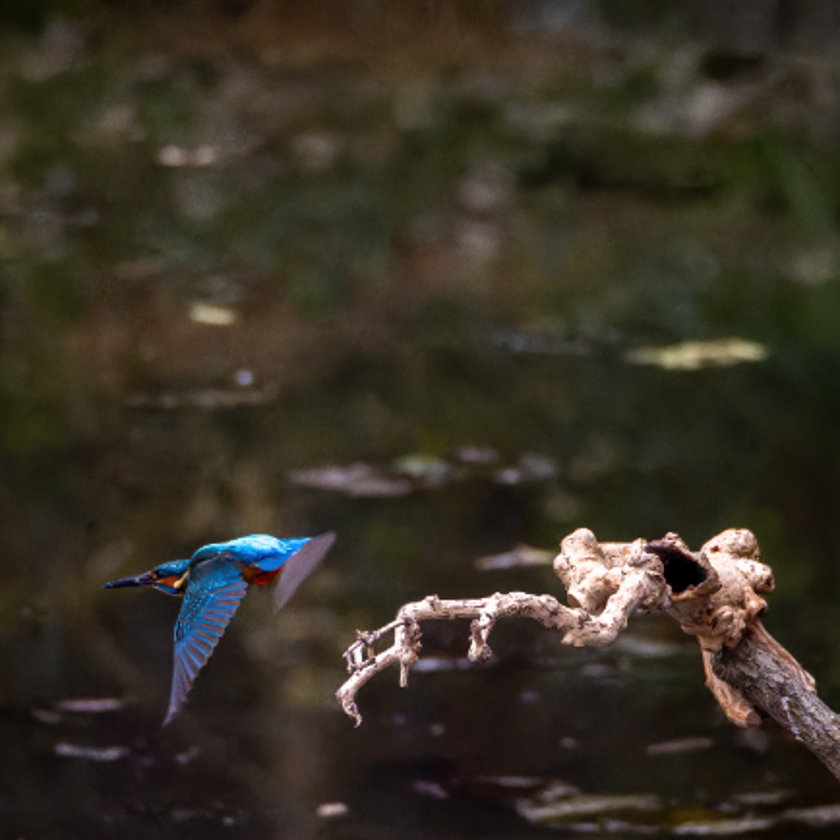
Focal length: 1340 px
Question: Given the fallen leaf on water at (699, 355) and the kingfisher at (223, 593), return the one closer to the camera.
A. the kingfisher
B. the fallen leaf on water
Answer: A. the kingfisher

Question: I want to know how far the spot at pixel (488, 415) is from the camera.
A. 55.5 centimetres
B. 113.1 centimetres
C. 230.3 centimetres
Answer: B. 113.1 centimetres

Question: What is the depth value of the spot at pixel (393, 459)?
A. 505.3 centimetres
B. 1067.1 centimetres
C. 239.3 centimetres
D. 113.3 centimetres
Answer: D. 113.3 centimetres

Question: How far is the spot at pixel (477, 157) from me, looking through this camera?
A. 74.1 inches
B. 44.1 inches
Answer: B. 44.1 inches

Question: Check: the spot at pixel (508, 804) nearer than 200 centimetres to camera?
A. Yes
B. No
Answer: A. Yes

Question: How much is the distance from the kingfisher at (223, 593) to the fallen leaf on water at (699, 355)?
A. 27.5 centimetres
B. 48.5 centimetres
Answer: B. 48.5 centimetres

